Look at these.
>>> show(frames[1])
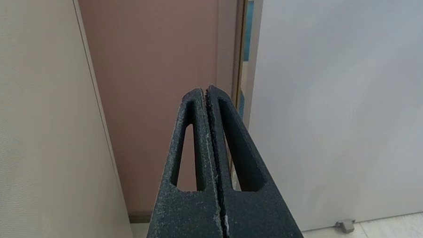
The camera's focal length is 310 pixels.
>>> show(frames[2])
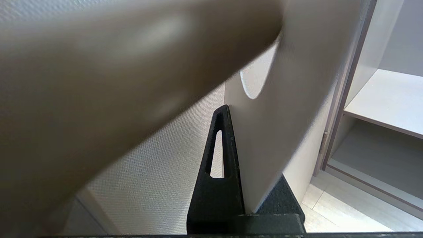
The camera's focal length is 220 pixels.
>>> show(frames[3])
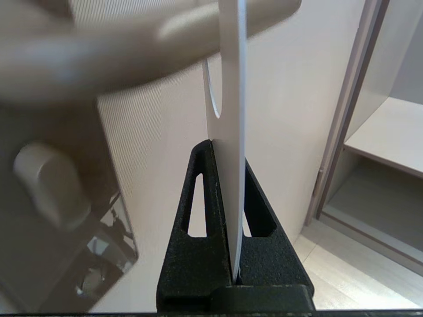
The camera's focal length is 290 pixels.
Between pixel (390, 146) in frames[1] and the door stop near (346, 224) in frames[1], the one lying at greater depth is the door stop near (346, 224) in frames[1].
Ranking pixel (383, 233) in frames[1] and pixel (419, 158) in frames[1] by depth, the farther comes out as pixel (383, 233) in frames[1].
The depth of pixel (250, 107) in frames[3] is 17.8 inches.
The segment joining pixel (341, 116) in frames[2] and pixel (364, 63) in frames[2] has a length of 9.2 inches.
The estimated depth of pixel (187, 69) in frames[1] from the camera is 26.6 inches.
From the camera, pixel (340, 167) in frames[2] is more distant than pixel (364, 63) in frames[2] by 9.3 inches.
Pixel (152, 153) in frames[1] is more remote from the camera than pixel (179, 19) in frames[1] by 8.0 inches.
